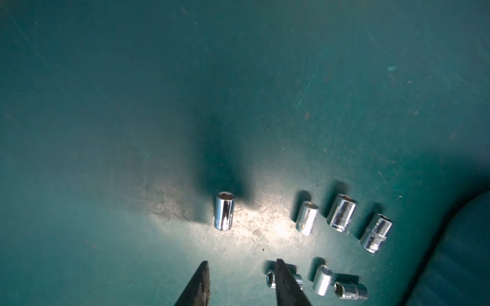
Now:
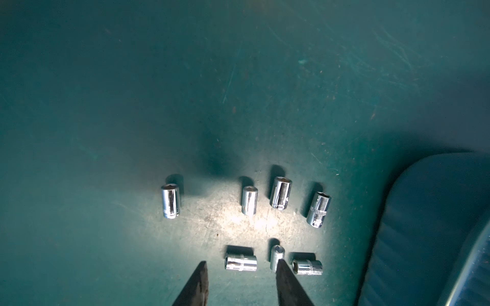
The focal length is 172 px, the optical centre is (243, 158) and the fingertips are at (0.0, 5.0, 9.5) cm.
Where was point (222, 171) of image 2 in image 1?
[282, 182]
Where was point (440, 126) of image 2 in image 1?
out of view
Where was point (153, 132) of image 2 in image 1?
[215, 133]
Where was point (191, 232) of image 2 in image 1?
[236, 245]
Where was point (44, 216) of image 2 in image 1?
[84, 215]
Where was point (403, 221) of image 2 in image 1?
[466, 253]
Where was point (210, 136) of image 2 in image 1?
[275, 143]
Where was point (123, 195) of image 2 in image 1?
[171, 199]
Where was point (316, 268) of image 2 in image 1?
[361, 293]
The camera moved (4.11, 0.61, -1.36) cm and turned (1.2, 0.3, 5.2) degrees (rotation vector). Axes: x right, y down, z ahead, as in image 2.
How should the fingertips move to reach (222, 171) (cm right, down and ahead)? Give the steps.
Same point in image 1: (282, 182)
Lens distortion: small
Without the rotation = (282, 182) rotated by (-1.2, -0.3, -5.2) degrees = (283, 182)
Parallax in x = 283 - 222 = 61 px
Pixels from centre = 283 - 243 = 40 px
Depth = (focal length * move right - pixels from centre * move ahead) / parallax = (172 * 4.11 - 40 * (-1.36)) / 61 = (706.92 - (-54.4)) / 61 = 761.32 / 61 = 12.5 cm
Right of the camera = (x - centre x) * depth / focal length = (222 - 243) * 12.5 / 172 = -1.5 cm
Down from the camera = (y - centre y) * depth / focal length = (171 - 158) * 12.5 / 172 = 0.9 cm
Offset = (right, down, depth) - fingertips = (-1.5, 0.9, 12.5) - (0.0, 5.0, 9.5) = (-1.5, -4.1, 3.0) cm
Between the fingers? no
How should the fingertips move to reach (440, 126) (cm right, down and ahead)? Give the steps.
Same point in image 1: out of view, so can't triangulate
Depth ~ 14.4 cm
Right of the camera = (x - centre x) * depth / focal length = (440 - 243) * 14.4 / 172 = 16.5 cm
Down from the camera = (y - centre y) * depth / focal length = (126 - 158) * 14.4 / 172 = -2.7 cm
Offset = (right, down, depth) - fingertips = (16.5, -2.7, 14.4) - (0.0, 5.0, 9.5) = (16.5, -7.7, 4.9) cm
Between the fingers? no
